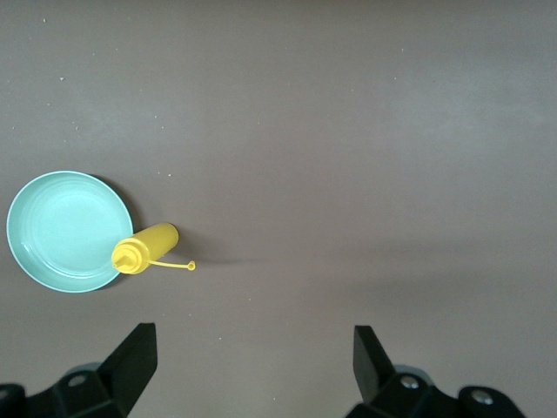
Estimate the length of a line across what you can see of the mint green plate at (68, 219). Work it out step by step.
Real size ~ 19.6 cm
Edge pixels: (47, 287), (86, 175)
Size in the image = sqrt((86 - 47)**2 + (287 - 175)**2) = 119 px
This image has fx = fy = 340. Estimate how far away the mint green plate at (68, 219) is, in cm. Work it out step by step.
Depth = focal length * real size / size in the image = 340 * 19.6 / 119 = 56.0 cm
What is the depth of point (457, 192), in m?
0.566
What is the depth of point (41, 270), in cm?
54.9
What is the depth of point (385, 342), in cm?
59.5
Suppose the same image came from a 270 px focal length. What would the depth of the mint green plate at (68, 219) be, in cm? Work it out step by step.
Depth = focal length * real size / size in the image = 270 * 19.6 / 119 = 44.5 cm
